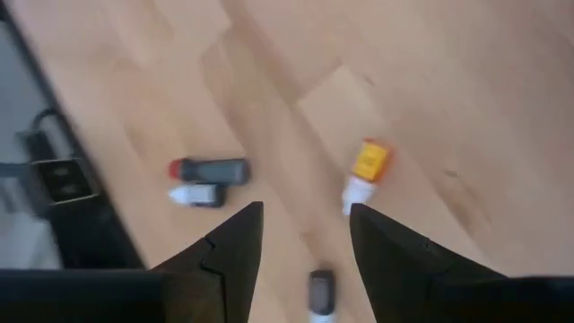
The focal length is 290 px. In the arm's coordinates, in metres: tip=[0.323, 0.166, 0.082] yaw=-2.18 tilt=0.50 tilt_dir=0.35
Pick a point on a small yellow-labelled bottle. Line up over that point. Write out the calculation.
Small yellow-labelled bottle: pixel (371, 162)
Where the gripper would land: (351, 186)
Gap right in the picture ≈ 0.011 m
Gap up in the picture ≈ 0.014 m
Picture right, in the arm's axes = (cos(yaw), sin(yaw)) = (cos(-2.18), sin(-2.18)) = (-0.572, -0.820)
Picture up, in the arm's axes = (-sin(yaw), cos(yaw)) = (0.820, -0.572)
Move = gap right · picture right + gap up · picture up = 0.011 · (-0.572, -0.820) + 0.014 · (0.820, -0.572) = (0.005, -0.017) m
New position = tip + move = (0.323, 0.166) + (0.005, -0.017) = (0.328, 0.149) m
Length of the move = √(0.005² + (-0.017)²) = 0.018 m
Lined up before moving (within 0.02 m)? 0.018 < 0.02, so yes
